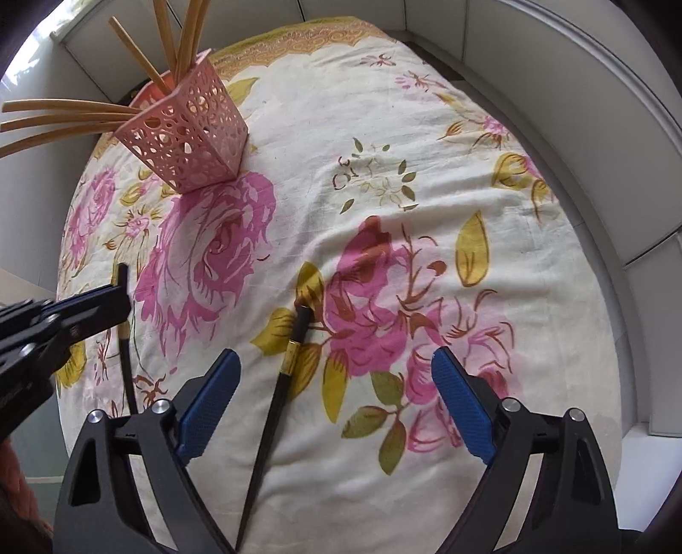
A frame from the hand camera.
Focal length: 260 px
Prompt: In this image, which is closer: the cream cloth located at (383, 128) or pixel (407, 449)? Return JSON.
Response: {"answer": "pixel (407, 449)"}

Prompt: What's the depth to pixel (346, 217)? Report lengths in m. Return JSON.
Response: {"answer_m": 0.168}

Prompt: Please tell me the depth of pixel (232, 447) as seen from the camera. Report lengths in m. Return JSON.
Response: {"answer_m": 0.134}

Prompt: Where along the depth axis is pixel (425, 292), counting from the camera? Report lengths in m. Return JSON.
Response: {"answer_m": 0.144}

Prompt: So how far away from us is pixel (354, 315) in this picture? Report lengths in m. Return JSON.
Response: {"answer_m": 0.148}

Prompt: Which is closer: pixel (255, 85), pixel (437, 261)? Return JSON.
Response: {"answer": "pixel (437, 261)"}

